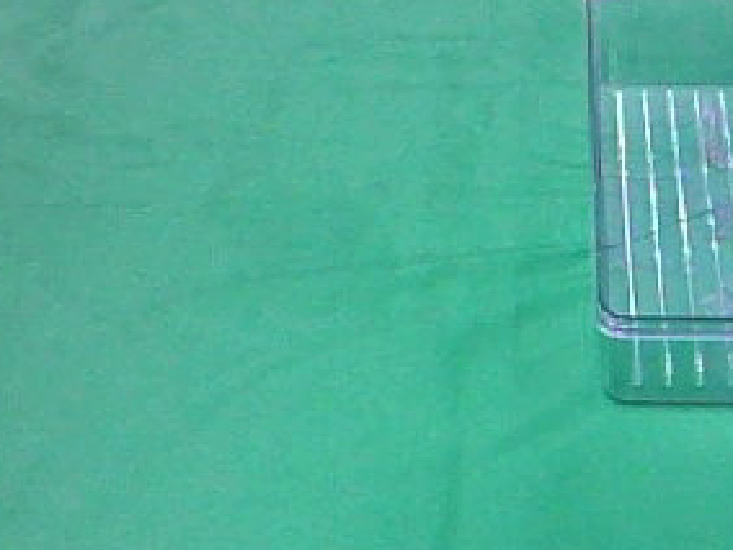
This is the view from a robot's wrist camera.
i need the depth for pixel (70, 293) Pixel (70, 293) lies at roughly 49.6 centimetres from the camera.
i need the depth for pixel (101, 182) Pixel (101, 182) lies at roughly 53.6 centimetres from the camera.
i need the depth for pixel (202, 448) Pixel (202, 448) lies at roughly 44.2 centimetres from the camera.
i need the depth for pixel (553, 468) Pixel (553, 468) lies at roughly 42.3 centimetres from the camera.
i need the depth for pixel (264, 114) Pixel (264, 114) lies at roughly 55.7 centimetres from the camera.
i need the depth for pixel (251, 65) Pixel (251, 65) lies at roughly 57.9 centimetres from the camera.
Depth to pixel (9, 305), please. Pixel (9, 305) is at a depth of 49.4 centimetres.
